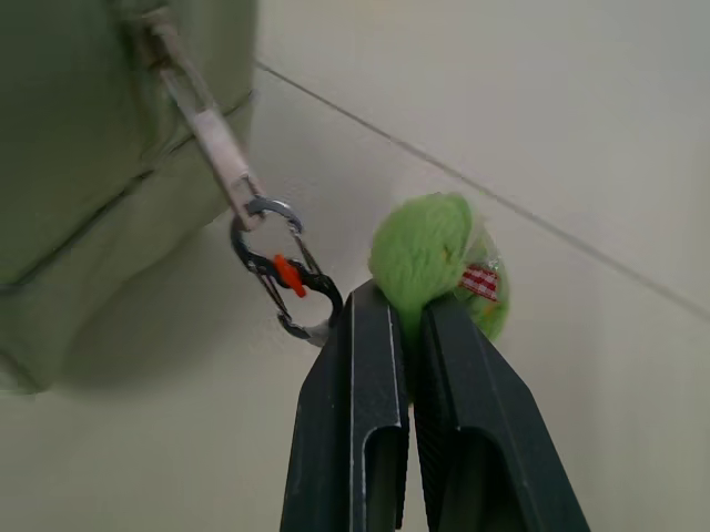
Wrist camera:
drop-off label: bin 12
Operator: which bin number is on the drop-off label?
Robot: bin 12
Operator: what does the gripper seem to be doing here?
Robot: holding a fuzzy green item
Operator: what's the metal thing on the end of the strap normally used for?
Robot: It's a clip for hooking things like keys or gear onto a strap or loop.
Operator: What's the depth to the green keychain located at (427, 253), in cm? Leave out the unit.
Robot: 8.1
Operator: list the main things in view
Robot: green fuzzy item, double-ended clip, strap, green fabric item, gripper jaws, pale floor or tabletop
